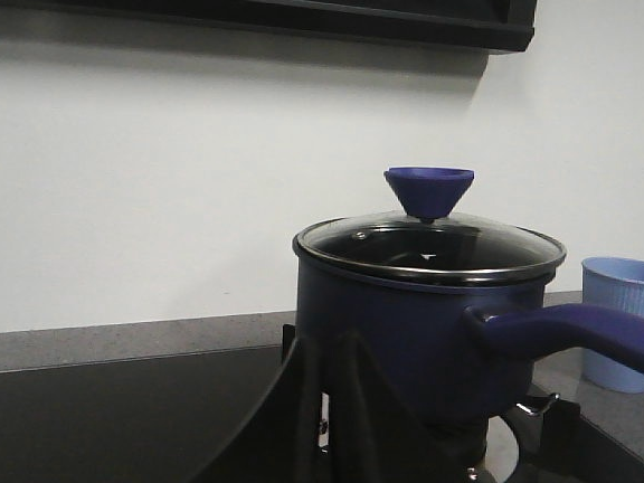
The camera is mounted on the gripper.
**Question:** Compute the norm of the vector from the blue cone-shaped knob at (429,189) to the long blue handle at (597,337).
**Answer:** They're about 144 millimeters apart.

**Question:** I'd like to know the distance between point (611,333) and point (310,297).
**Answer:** Somewhere around 175 millimeters.

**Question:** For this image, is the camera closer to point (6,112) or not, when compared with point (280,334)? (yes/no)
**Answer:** Yes.

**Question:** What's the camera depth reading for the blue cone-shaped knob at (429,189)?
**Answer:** That's 331 millimeters.

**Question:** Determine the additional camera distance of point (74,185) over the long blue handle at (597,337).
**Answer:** 321 millimeters.

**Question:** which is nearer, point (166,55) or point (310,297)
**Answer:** Point (310,297) is closer to the camera.

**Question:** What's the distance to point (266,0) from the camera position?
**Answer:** It's 479 millimeters away.

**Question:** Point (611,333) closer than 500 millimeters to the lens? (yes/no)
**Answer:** Yes.

